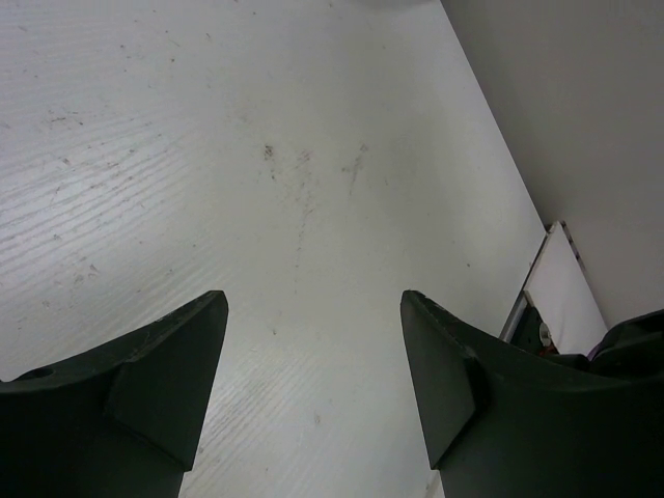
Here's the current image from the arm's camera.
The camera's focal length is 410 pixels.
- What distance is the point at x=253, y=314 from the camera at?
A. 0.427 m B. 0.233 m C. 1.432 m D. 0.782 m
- B.
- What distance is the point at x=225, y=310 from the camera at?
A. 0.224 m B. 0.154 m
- B.
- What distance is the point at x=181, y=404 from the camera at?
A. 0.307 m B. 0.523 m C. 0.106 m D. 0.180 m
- C.
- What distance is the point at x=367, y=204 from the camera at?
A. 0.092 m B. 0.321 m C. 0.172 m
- B.
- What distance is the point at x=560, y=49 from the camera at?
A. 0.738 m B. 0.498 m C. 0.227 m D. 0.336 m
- B.
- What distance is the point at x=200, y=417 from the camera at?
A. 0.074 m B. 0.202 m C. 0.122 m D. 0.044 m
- C.
